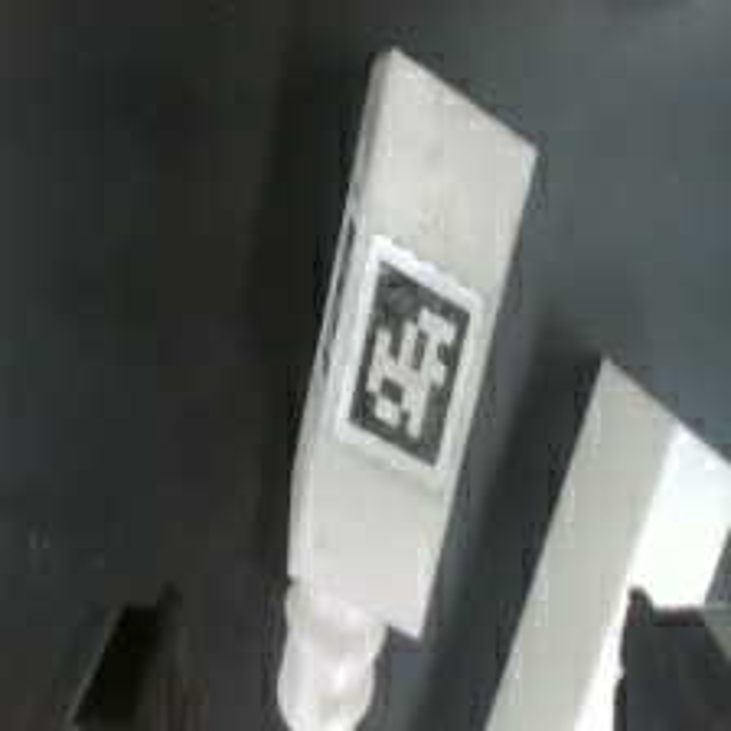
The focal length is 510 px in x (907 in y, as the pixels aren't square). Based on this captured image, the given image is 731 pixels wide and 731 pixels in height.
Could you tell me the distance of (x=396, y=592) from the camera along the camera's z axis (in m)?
0.11

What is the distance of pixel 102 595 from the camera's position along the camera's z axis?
13.3 centimetres

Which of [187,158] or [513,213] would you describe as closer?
[513,213]

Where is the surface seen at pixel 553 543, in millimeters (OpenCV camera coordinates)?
(50, 28, 141)

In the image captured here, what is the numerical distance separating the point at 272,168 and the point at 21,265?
0.06 meters

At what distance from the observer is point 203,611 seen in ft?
0.45

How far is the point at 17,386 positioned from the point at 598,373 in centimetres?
14.7

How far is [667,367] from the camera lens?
5.60 inches

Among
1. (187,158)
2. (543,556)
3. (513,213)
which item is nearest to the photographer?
(513,213)

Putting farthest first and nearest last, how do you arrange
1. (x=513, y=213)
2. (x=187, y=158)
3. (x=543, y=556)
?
(x=543, y=556) > (x=187, y=158) > (x=513, y=213)

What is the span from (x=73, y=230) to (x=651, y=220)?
0.469 ft

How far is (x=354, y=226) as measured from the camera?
0.340 feet

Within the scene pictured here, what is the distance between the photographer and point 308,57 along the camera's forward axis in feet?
0.39

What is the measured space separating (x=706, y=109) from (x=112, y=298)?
151mm

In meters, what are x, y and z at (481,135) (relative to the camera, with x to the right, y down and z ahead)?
(0.021, -0.024, 0.097)

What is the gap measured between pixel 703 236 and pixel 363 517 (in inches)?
4.03

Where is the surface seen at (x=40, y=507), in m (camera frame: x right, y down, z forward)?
(-0.082, 0.021, 0.128)

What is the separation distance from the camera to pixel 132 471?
0.13 meters

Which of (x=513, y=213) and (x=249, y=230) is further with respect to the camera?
(x=249, y=230)

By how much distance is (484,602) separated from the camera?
0.477 feet

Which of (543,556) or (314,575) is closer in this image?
(314,575)

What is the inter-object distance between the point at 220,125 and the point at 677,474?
4.39 inches

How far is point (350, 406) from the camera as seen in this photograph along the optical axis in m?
0.10
